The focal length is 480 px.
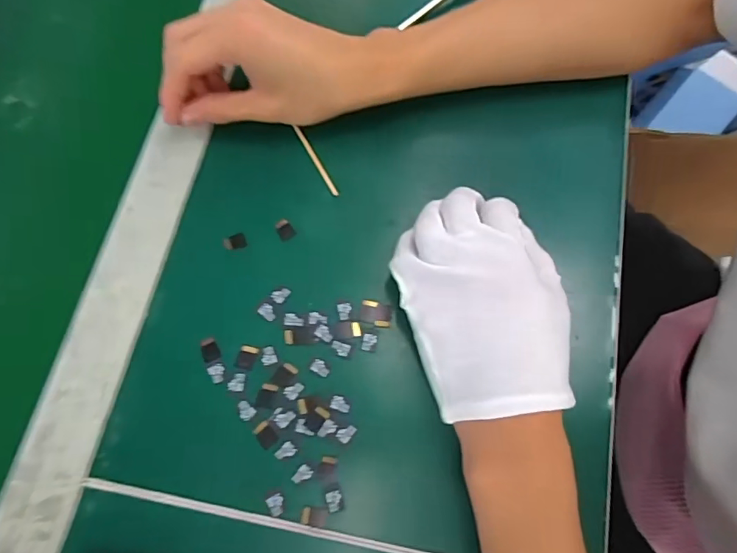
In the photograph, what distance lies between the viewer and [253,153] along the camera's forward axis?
343mm

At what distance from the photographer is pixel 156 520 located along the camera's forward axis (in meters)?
0.274

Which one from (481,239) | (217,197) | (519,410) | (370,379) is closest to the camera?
(519,410)

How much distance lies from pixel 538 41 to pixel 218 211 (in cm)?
24.7

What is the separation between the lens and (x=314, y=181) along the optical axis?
34.1 cm

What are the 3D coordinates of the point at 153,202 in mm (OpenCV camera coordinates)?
(-146, -50, 333)

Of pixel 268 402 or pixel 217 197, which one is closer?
pixel 268 402

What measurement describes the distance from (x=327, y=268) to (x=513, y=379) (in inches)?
5.43

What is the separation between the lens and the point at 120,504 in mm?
274

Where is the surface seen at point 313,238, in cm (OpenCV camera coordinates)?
(-3.7, -2.6, 32.9)

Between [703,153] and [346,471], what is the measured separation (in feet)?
2.637

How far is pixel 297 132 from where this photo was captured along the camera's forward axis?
0.346 metres

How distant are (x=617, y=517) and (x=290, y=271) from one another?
0.402m

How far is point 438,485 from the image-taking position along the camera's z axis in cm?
28.4

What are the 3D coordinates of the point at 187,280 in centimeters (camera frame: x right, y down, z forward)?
(-11.7, 0.3, 31.5)

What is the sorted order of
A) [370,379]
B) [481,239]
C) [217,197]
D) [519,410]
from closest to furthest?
[519,410] → [481,239] → [370,379] → [217,197]

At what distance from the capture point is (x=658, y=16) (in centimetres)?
33.1

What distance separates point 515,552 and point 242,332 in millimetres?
200

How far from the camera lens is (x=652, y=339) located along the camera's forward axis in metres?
0.474

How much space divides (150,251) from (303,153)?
0.123 m

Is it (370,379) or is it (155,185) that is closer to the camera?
(370,379)

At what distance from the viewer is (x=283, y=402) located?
0.964 ft

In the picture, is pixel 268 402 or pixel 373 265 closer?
pixel 268 402
